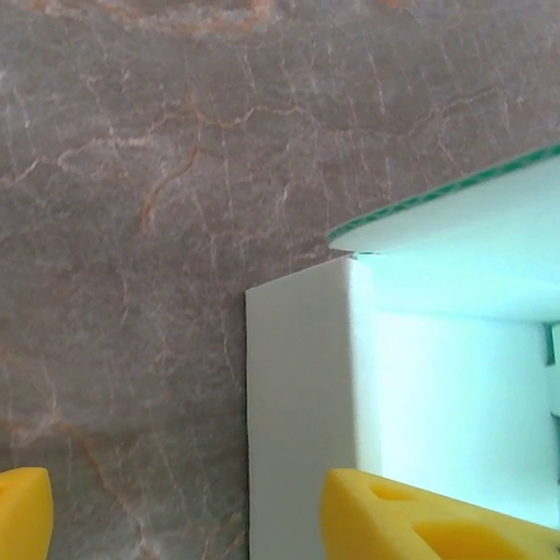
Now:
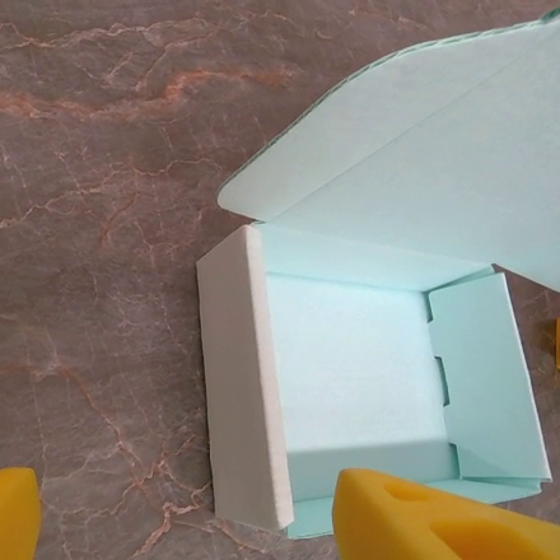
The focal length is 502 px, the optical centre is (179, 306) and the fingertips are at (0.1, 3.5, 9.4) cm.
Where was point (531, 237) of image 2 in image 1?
out of view
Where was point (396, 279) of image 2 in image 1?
[513, 309]
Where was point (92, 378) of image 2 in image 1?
[108, 441]
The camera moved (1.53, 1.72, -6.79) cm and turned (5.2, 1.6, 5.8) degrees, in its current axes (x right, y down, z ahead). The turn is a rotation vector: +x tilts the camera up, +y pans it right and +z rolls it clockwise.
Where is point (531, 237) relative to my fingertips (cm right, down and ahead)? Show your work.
In image 1: out of view, so can't triangulate
Estimated depth: about 20.2 cm
Right of the camera = (x - centre x) * depth / focal length = (531 - 179) * 20.2 / 502 = 14.2 cm
Down from the camera = (y - centre y) * depth / focal length = (237 - 306) * 20.2 / 502 = -2.8 cm
From the fingertips = (right, down, depth) - fingertips = (14.2, -2.8, 20.2) - (0.1, 3.5, 9.4) = (14.1, -6.3, 10.8) cm
Would the fingertips close on that exact spot? no
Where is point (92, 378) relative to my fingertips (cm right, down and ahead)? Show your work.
In image 1: (108, 441)
Lens distortion: small
With the camera's turn undone = (108, 441) rotated by (-5.2, -1.6, -5.8) degrees = (108, 499)
Disparity in y = 499 - 378 = 121 px
Pixels from centre = 499 - 306 = 193 px
Depth = (focal length * move down - pixels from centre * move ahead) / disparity = (502 * 1.72 - 193 * (-6.79)) / 121 = (863.44 - (-1310.47)) / 121 = 2173.91 / 121 = 18.0 cm
Right of the camera = (x - centre x) * depth / focal length = (92 - 179) * 18.0 / 502 = -3.1 cm
Down from the camera = (y - centre y) * depth / focal length = (378 - 306) * 18.0 / 502 = 2.6 cm
From the fingertips = (right, down, depth) - fingertips = (-3.1, 2.6, 18.0) - (0.1, 3.5, 9.4) = (-3.2, -0.9, 8.6) cm
Would the fingertips close on that exact spot? no
